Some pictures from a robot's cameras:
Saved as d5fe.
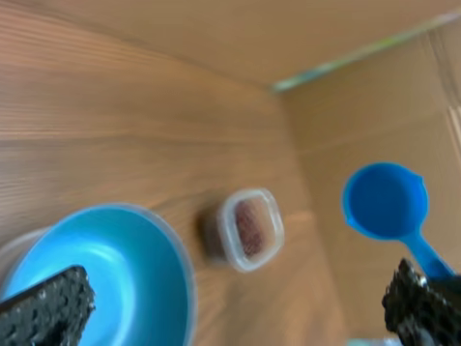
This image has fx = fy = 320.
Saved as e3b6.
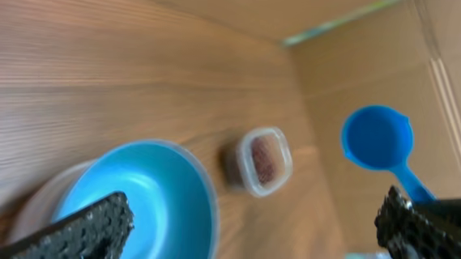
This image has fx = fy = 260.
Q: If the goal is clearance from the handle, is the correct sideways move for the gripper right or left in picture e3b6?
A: left
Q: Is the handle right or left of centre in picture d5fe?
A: right
